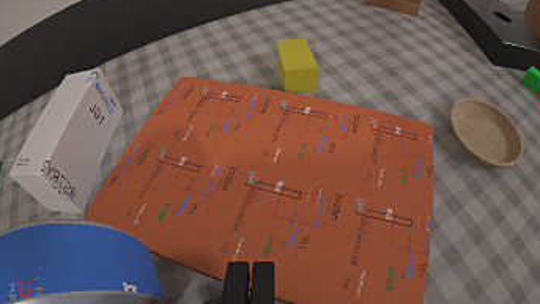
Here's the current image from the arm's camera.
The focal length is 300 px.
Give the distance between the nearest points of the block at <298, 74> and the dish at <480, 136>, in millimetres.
103
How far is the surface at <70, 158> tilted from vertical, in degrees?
0
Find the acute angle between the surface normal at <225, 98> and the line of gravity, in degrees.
0
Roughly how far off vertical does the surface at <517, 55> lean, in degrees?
0
